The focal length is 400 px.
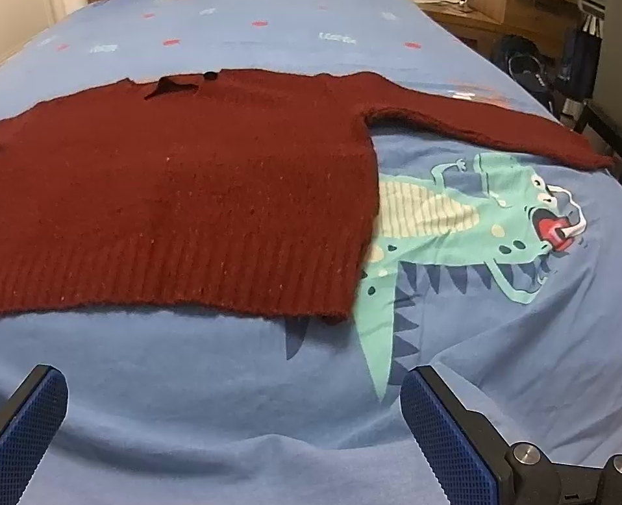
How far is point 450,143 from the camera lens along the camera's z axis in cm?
44.4

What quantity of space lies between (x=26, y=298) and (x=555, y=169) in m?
0.578

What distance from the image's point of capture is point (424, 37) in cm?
80.4

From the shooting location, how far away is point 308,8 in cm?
95.9

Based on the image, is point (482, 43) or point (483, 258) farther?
point (482, 43)

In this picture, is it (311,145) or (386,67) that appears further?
(386,67)

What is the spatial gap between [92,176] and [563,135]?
0.622 metres

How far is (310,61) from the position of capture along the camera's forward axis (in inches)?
24.36

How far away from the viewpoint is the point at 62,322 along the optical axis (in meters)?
0.259

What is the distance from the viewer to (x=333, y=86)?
1.707 feet

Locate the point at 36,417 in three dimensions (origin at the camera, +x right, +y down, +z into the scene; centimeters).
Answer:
(-6.5, 4.1, 7.5)

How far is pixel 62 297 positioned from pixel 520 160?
0.500 m

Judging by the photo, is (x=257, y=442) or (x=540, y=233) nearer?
(x=257, y=442)

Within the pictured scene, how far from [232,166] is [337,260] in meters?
0.142

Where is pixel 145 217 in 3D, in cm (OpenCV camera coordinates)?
(-14.0, -3.0, 32.1)

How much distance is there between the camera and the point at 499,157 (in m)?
0.423

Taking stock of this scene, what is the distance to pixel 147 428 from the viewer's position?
0.772ft

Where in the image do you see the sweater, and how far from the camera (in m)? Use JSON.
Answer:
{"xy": [174, 202], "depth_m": 0.334}
